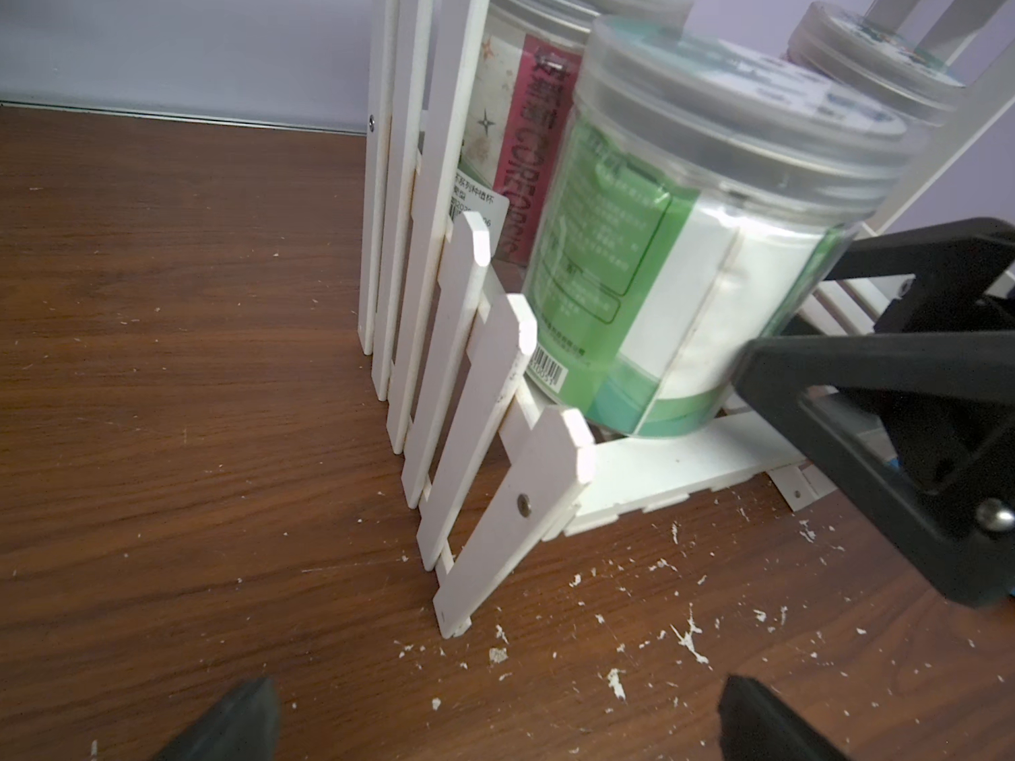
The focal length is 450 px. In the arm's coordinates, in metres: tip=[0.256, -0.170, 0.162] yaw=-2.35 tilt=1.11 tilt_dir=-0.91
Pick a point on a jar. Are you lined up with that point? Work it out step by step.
Jar: pixel (727, 168)
Spot straight below the gripper: (401, 741)
Error right in the image ≈ 0.036 m
Error up in the image ≈ 0.086 m
Image right, in the arm's axes = (cos(yaw), sin(yaw)) = (cos(-2.35), sin(-2.35)) = (-0.703, -0.711)
Image up, in the arm's axes = (-sin(yaw), cos(yaw)) = (0.711, -0.703)
Move = error right × image right + error up × image up = 0.036 × (-0.703, -0.711) + 0.086 × (0.711, -0.703) = (0.036, -0.086) m
New position = tip + move = (0.256, -0.170) + (0.036, -0.086) = (0.292, -0.256) m
Distance to move = √(0.036² + (-0.086)²) = 0.093 m
Lined up (within 0.02 m)? 0.093 ≥ 0.02, so no
